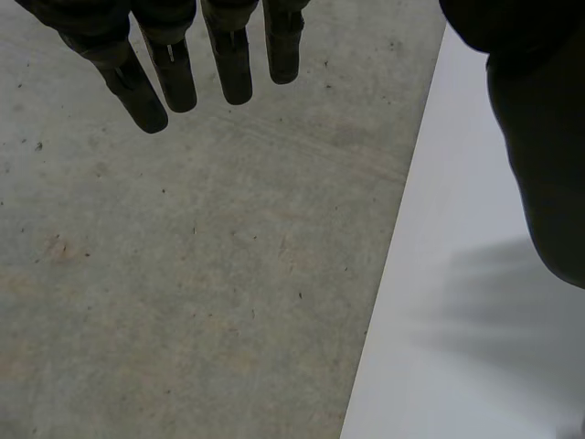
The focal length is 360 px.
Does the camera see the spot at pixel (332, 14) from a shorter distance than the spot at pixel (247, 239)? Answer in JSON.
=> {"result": false}
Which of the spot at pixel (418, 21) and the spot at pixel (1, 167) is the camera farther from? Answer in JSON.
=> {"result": "spot at pixel (418, 21)"}
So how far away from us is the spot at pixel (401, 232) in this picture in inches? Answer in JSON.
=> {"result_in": 18.7}
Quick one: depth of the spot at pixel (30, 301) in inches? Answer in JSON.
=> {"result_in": 16.9}
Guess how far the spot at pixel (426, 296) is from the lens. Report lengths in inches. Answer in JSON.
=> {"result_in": 14.2}
